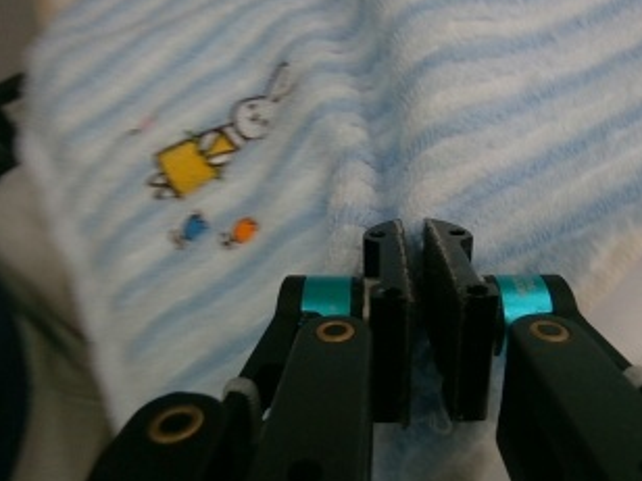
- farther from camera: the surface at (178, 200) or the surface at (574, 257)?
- the surface at (178, 200)
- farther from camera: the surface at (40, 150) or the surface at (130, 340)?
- the surface at (40, 150)
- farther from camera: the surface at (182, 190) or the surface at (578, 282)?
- the surface at (182, 190)
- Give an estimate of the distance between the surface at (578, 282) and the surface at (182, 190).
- 5.6 inches
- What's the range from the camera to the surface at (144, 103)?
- 7.9 inches
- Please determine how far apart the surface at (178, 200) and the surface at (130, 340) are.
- 2.1 inches
